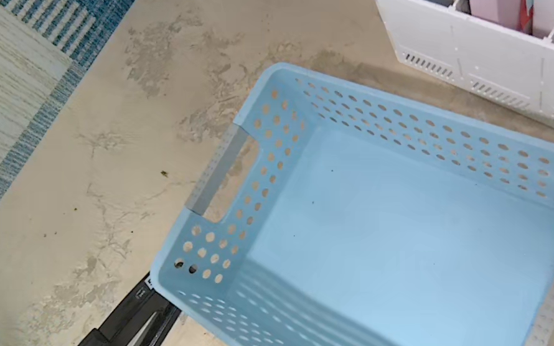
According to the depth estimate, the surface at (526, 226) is 12.1 inches from the camera.
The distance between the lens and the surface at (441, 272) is 13.0 inches.
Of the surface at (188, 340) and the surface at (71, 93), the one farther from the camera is the surface at (71, 93).
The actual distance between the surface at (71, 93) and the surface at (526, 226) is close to 28.2 inches.
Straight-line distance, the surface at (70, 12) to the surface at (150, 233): 15.7 inches.
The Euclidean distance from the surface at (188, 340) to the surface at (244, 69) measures 12.0 inches.
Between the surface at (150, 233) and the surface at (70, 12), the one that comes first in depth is the surface at (150, 233).
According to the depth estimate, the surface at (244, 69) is 22.4 inches from the camera.
